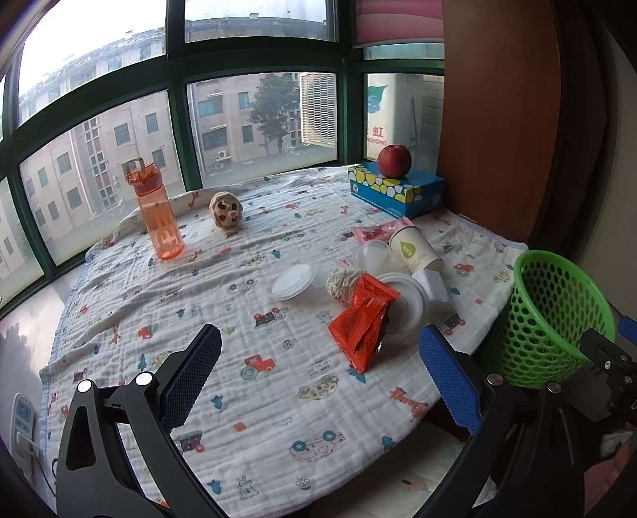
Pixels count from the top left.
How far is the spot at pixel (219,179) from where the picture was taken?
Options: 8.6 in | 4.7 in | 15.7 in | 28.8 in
28.8 in
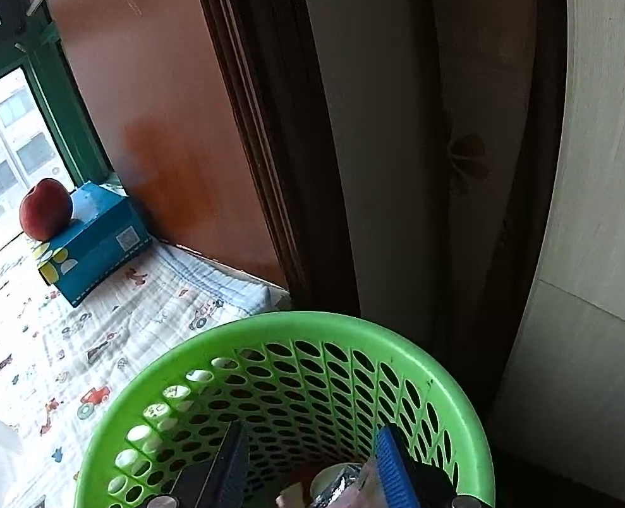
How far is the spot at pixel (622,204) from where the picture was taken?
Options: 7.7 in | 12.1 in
12.1 in
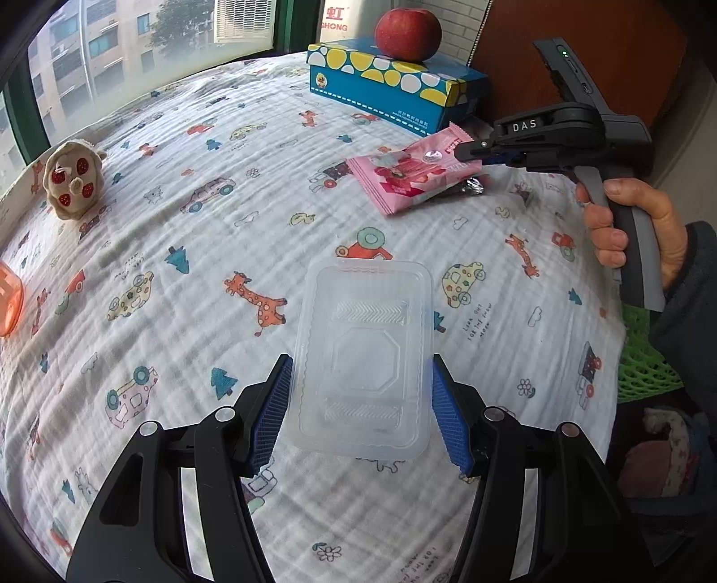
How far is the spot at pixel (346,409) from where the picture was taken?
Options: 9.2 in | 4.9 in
4.9 in
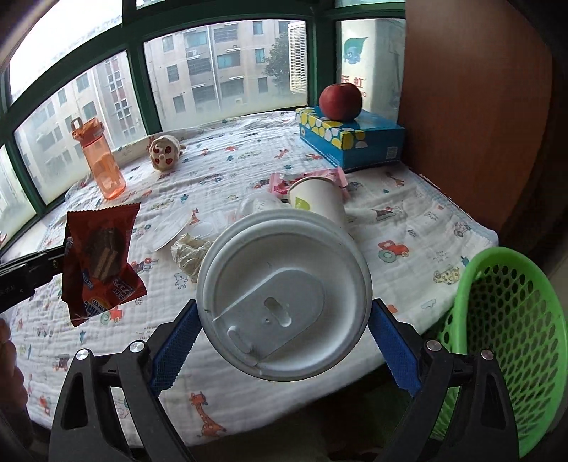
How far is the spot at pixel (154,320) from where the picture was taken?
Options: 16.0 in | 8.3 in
8.3 in
